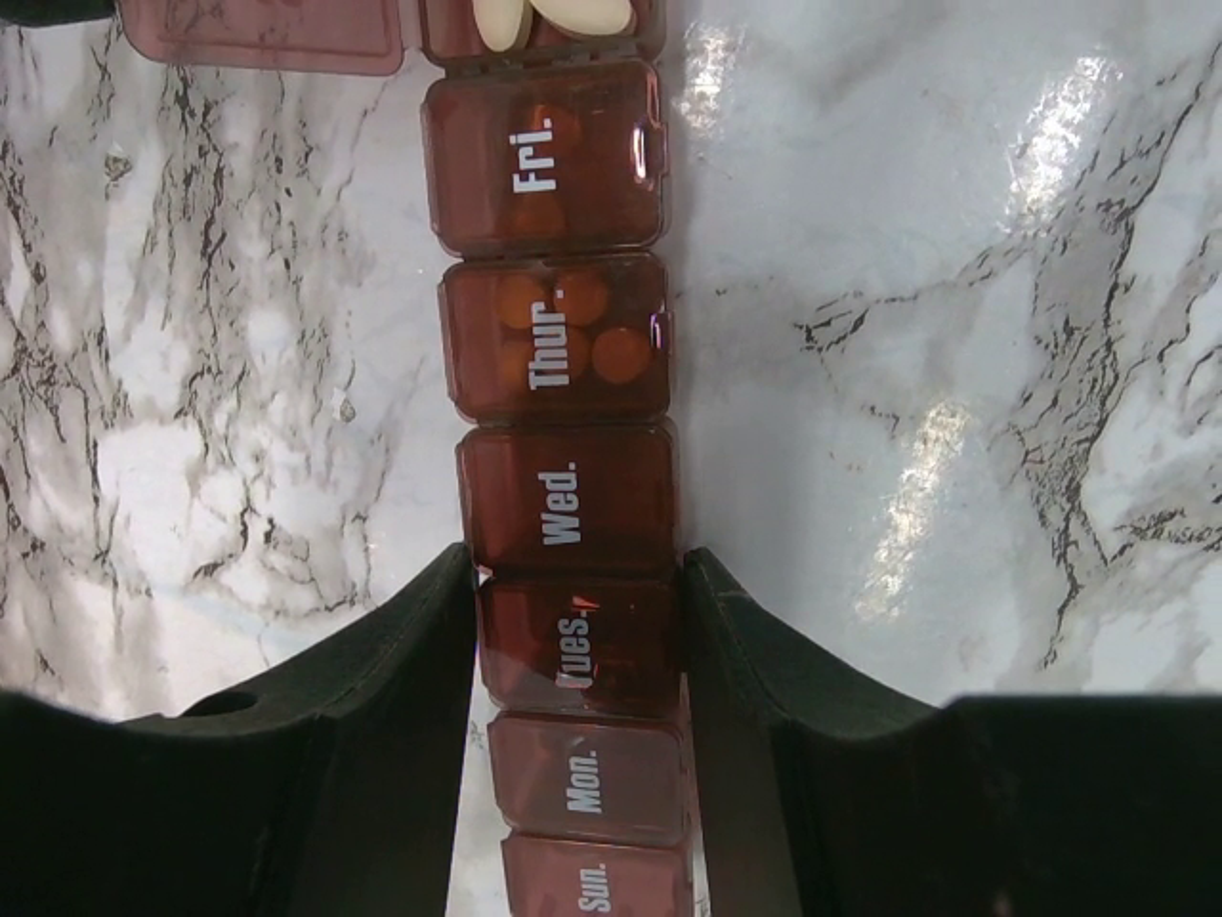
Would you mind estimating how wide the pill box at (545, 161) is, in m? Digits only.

0.039

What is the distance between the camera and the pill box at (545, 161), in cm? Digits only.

11.7

